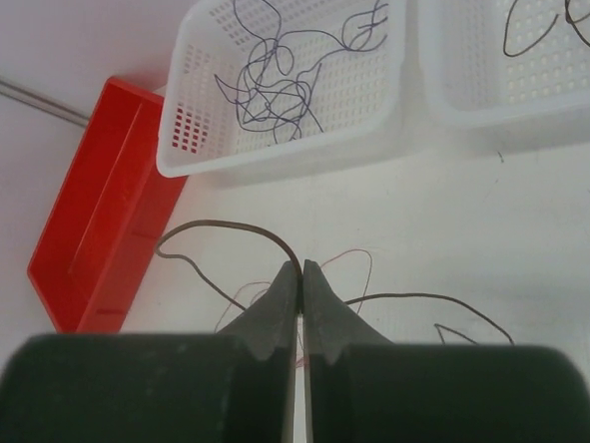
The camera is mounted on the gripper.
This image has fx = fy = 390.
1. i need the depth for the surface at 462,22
36.4 cm
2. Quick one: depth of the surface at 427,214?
41.3 cm
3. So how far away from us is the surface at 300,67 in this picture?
56.2 cm
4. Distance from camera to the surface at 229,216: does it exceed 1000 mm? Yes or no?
No
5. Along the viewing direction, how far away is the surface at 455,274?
38.0 cm
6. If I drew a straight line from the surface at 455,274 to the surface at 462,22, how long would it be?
24.4 cm
